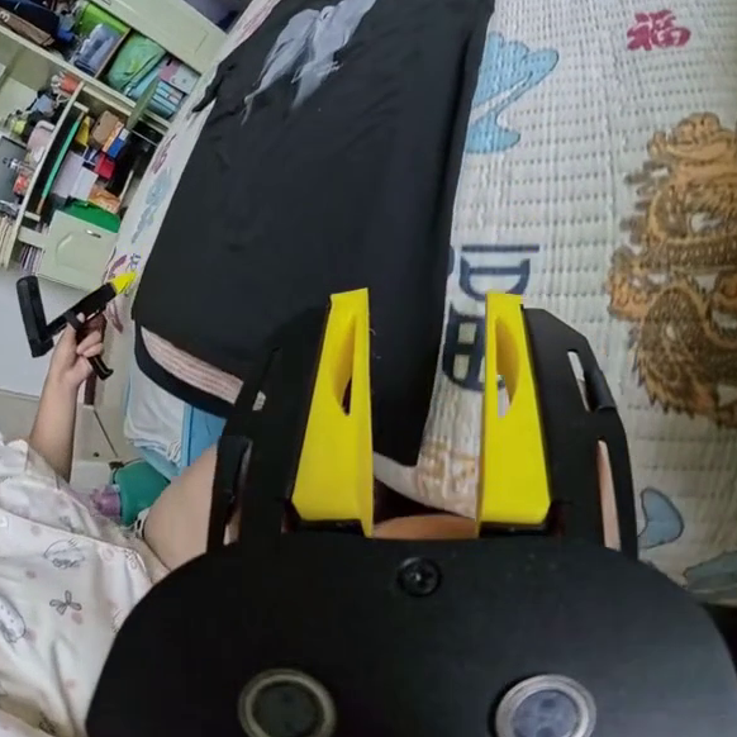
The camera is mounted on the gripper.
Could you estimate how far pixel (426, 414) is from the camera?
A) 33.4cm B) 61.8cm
A
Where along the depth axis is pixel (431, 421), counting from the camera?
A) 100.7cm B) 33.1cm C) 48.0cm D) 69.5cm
B
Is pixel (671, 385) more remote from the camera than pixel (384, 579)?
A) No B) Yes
B
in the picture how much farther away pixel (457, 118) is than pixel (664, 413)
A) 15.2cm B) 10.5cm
B
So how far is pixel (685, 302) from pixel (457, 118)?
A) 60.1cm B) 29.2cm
B
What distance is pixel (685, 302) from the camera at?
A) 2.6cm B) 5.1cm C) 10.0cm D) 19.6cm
D
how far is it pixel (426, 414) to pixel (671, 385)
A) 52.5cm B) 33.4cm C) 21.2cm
C
